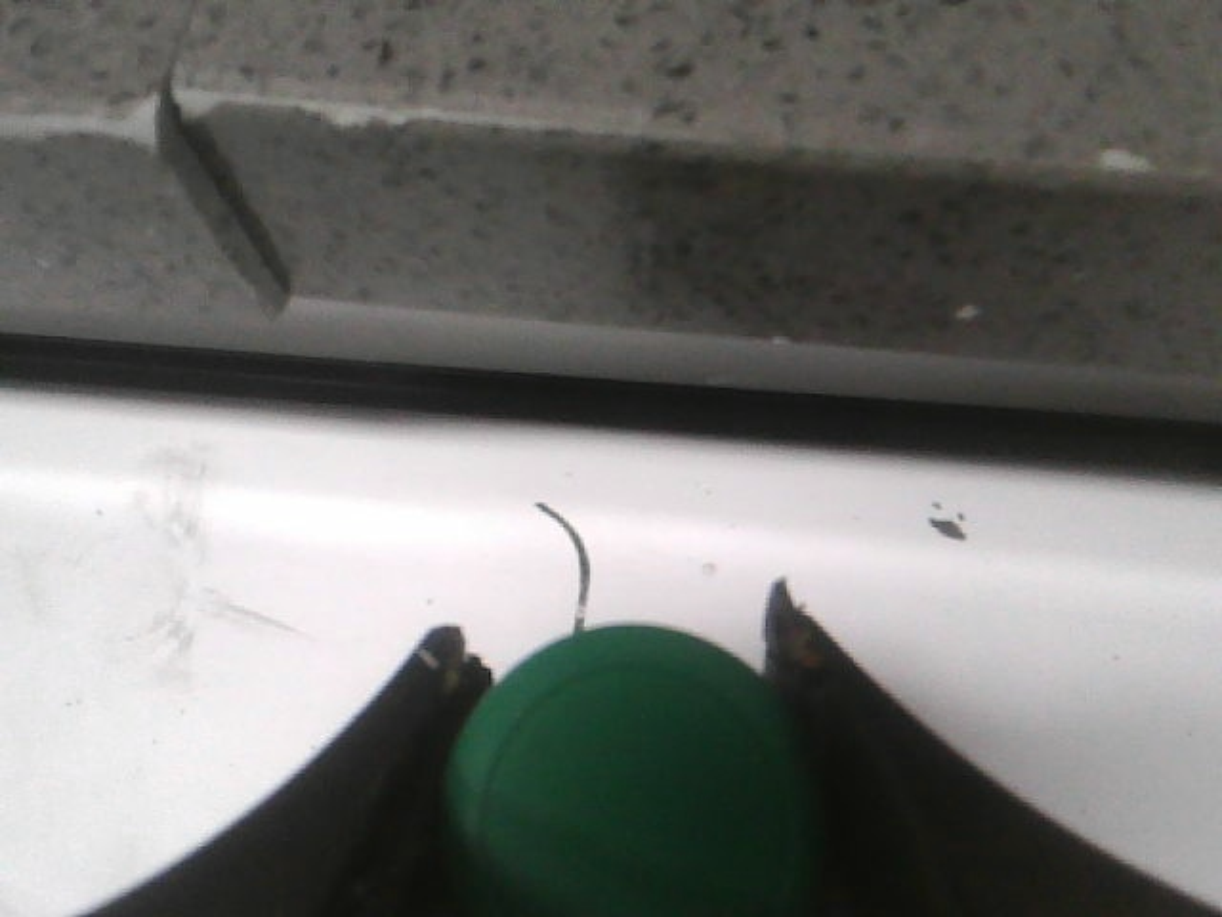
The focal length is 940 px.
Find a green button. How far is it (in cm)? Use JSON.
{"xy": [625, 778], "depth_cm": 8.9}
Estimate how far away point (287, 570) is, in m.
0.18
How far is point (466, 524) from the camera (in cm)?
18.0
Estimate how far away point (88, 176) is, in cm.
11.1
